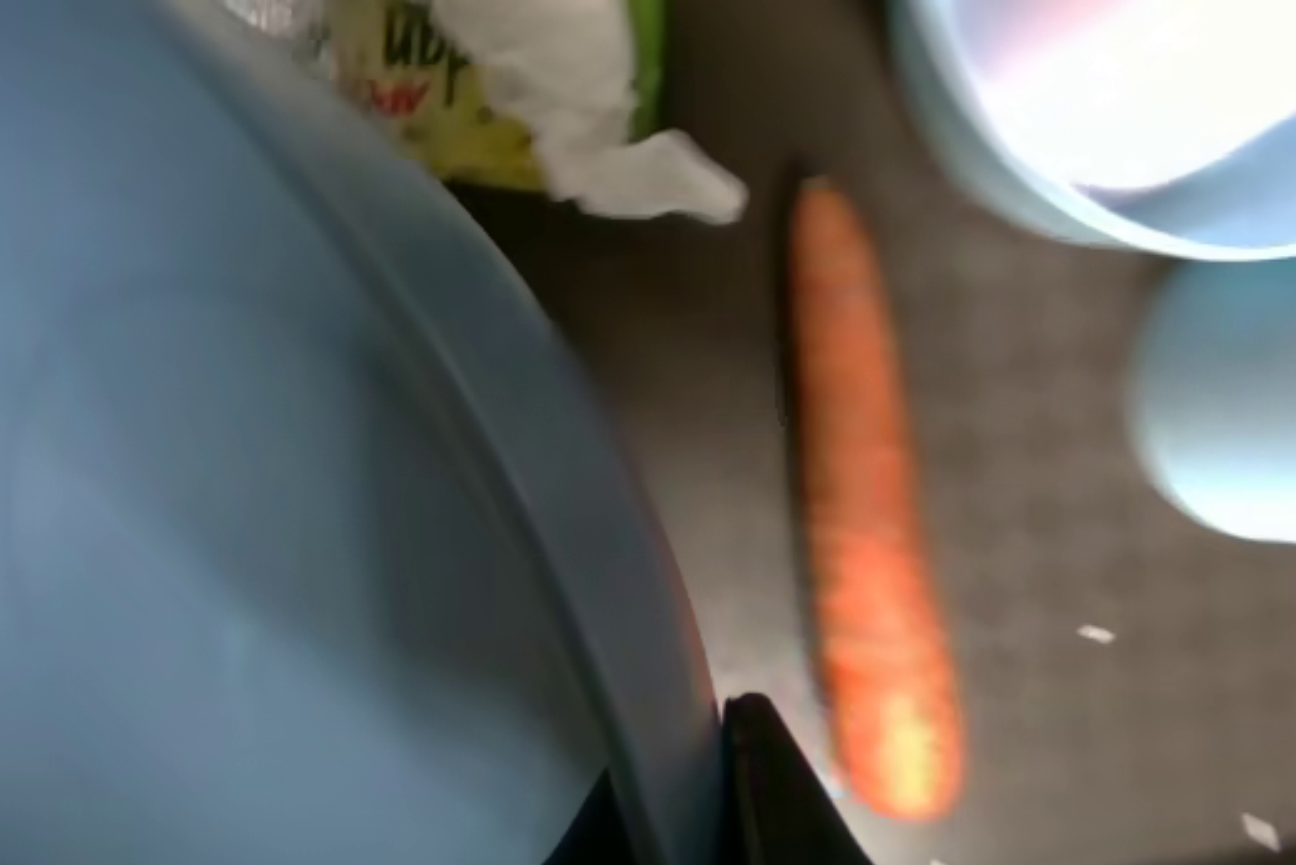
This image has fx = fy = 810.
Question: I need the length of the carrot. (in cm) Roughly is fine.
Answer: About 14 centimetres.

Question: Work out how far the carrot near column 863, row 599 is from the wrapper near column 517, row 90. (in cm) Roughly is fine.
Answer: About 12 centimetres.

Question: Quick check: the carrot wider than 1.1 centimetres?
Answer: Yes.

